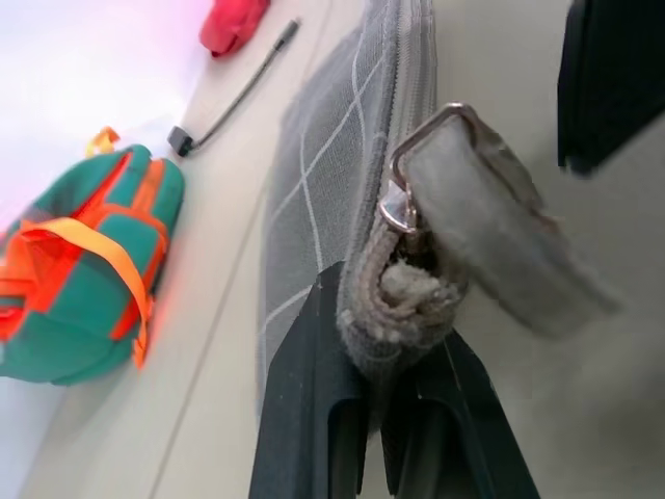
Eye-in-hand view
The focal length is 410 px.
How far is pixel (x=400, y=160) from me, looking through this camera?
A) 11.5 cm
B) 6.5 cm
B
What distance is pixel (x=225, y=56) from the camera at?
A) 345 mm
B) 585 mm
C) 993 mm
B
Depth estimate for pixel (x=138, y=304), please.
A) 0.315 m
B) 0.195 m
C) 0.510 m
A
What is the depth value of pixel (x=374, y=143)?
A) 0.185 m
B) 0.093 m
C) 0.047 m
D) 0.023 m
B
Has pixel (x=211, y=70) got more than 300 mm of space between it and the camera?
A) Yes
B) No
A
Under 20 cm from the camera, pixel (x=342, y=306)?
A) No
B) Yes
B
